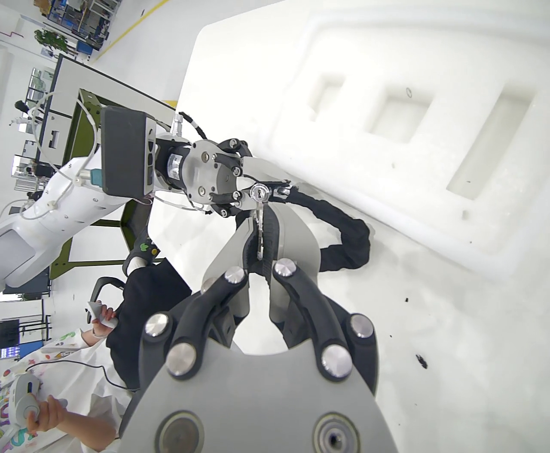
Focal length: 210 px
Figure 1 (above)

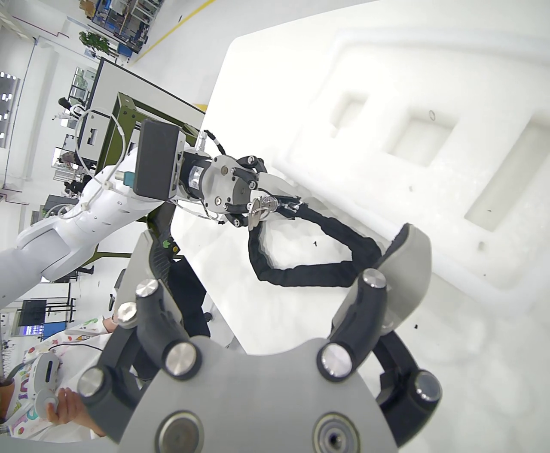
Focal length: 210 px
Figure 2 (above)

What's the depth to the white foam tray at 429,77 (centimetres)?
18.9 cm
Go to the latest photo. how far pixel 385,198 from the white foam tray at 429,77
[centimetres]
12.9 cm
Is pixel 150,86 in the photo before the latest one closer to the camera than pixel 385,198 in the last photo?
No
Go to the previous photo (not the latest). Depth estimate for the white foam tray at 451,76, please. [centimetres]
16.9 cm
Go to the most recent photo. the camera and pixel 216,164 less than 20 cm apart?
No
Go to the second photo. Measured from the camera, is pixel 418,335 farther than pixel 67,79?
No
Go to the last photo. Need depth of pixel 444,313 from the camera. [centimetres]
19.1 cm
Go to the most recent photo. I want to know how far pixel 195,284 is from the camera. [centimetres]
73.1 cm
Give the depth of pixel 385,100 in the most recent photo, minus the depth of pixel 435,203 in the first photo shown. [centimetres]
4.3 cm
